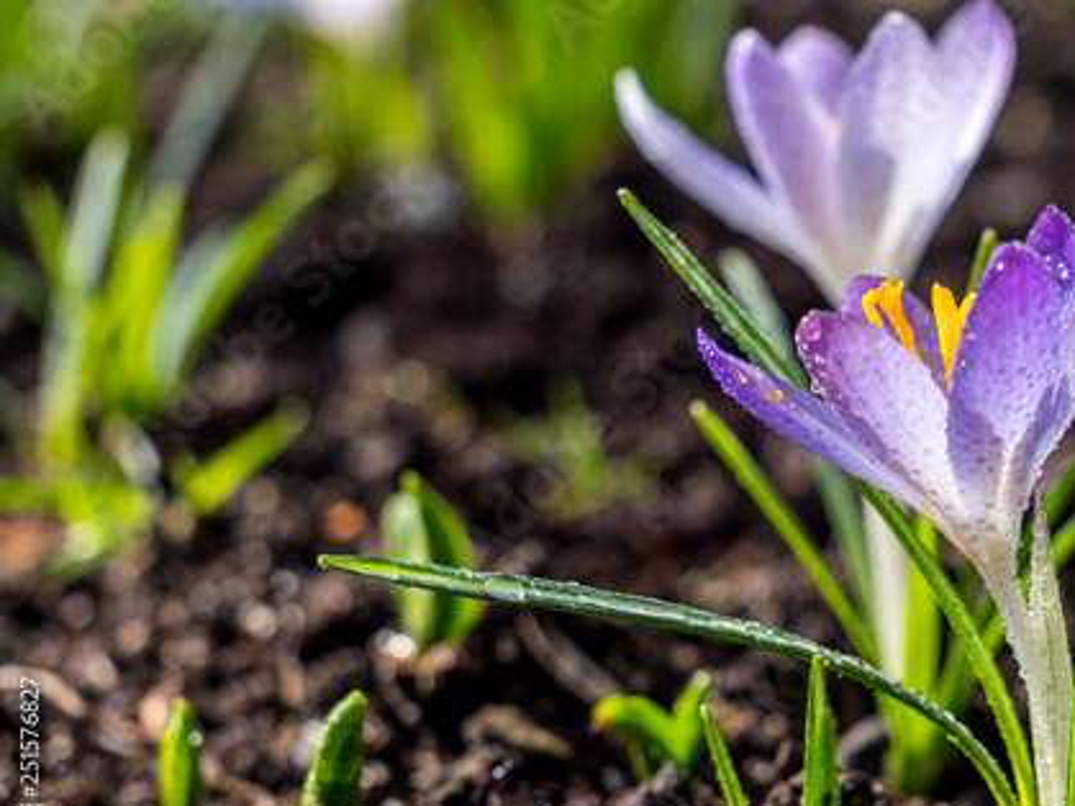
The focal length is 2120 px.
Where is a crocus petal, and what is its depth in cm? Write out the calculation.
Pixel: (1007, 388)
Edge pixels: (991, 532), (1022, 250)
Size in pixels = √((1022 − 991)² + (532 − 250)²) = 284 px
Physical size ≈ 3.1 cm
Distance = focal length × physical size / size in pixels = 2120 × 3.1 / 284 = 23.1 cm
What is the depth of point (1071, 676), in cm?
25.3
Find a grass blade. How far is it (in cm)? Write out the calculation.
Pixel: (699, 627)
Edge pixels: (324, 555), (1017, 802)
Size in pixels = √((1017 − 324)² + (802 − 555)²) = 736 px
Physical size ≈ 8.7 cm
Distance = focal length × physical size / size in pixels = 2120 × 8.7 / 736 = 25.1 cm
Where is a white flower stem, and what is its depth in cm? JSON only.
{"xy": [1042, 704], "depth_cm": 25.3}
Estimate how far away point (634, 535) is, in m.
0.42
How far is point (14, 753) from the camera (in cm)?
35.7
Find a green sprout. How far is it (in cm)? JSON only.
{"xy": [334, 802], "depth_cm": 28.5}
